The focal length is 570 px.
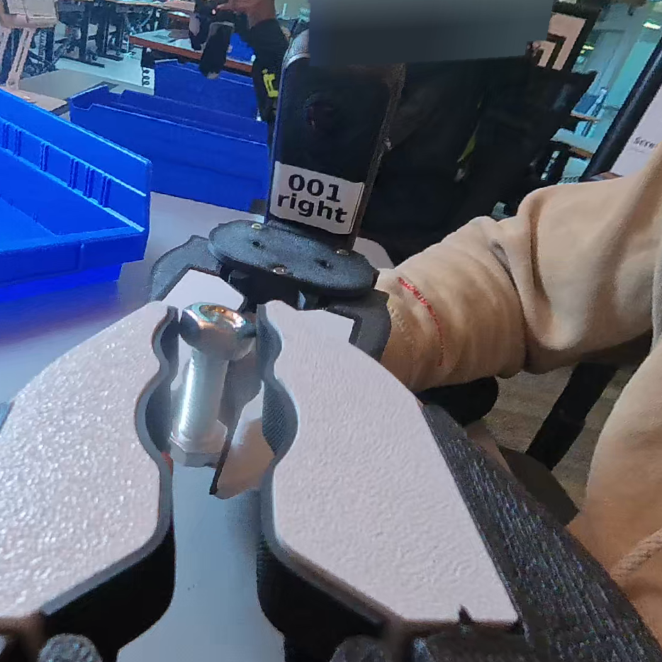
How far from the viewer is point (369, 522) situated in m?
0.076

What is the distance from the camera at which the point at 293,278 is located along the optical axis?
22.8 centimetres

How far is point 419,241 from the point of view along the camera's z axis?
3.979ft

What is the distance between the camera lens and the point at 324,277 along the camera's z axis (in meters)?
0.237

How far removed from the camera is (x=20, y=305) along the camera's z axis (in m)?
0.384

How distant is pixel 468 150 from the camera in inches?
46.01

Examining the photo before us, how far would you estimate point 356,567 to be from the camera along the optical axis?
70 millimetres

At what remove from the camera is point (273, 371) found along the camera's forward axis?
0.336 feet

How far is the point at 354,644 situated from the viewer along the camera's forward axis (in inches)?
2.39
